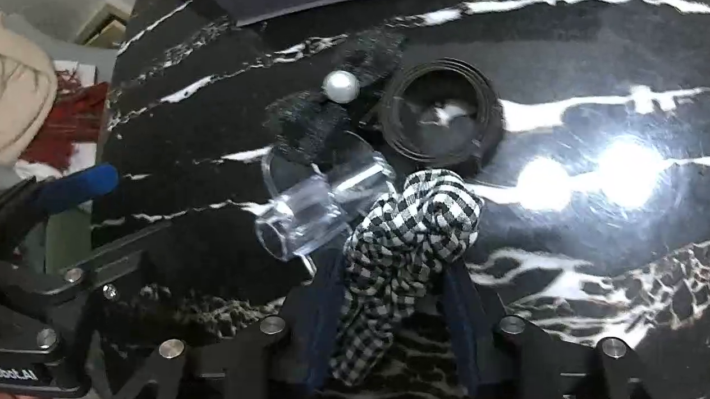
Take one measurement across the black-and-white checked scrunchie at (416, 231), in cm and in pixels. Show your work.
Actual size ≈ 3.2 cm
Edges: (349, 238), (421, 296)
Size in the image = √((421 - 349)² + (296 - 238)²) = 92 px
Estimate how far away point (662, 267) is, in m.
0.10
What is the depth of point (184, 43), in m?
0.22
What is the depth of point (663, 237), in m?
0.10
